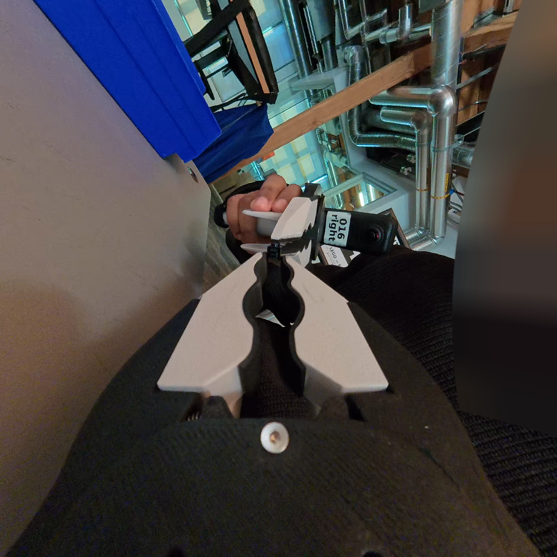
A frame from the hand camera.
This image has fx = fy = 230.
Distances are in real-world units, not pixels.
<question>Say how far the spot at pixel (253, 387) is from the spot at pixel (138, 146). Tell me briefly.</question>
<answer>roughly 12.7 in</answer>
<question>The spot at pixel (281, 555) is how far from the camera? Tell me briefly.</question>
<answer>1.4 in from the camera.</answer>
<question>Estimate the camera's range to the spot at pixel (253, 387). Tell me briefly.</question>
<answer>Looks like 7.9 in.</answer>
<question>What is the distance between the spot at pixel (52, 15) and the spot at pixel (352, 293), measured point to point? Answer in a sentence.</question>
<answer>It's about 17.4 in.</answer>
